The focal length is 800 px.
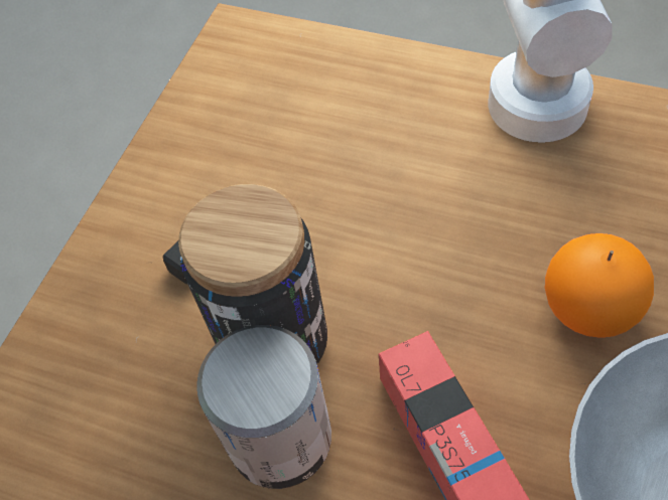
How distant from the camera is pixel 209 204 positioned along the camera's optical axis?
1.653 ft

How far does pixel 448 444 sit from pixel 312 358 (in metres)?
0.109

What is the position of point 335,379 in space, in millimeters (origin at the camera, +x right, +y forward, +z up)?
(1, 595, -97)

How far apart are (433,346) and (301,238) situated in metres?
0.134

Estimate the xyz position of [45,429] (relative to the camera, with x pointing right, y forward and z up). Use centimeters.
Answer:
(-21.3, 59.2, -13.2)

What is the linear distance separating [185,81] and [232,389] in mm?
398

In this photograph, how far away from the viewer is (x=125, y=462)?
57.3 centimetres

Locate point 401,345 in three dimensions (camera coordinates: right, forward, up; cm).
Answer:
(4.7, 55.7, -6.7)

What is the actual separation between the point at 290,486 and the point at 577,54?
394 mm

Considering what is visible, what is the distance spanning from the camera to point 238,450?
1.613ft

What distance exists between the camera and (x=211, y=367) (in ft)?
1.597

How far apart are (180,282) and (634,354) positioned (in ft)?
1.151

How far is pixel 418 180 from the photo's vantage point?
0.691m

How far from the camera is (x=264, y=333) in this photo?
19.56 inches

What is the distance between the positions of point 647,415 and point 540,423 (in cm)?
7.2

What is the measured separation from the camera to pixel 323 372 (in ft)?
1.965

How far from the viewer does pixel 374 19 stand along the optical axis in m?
1.737

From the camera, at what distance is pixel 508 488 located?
497mm
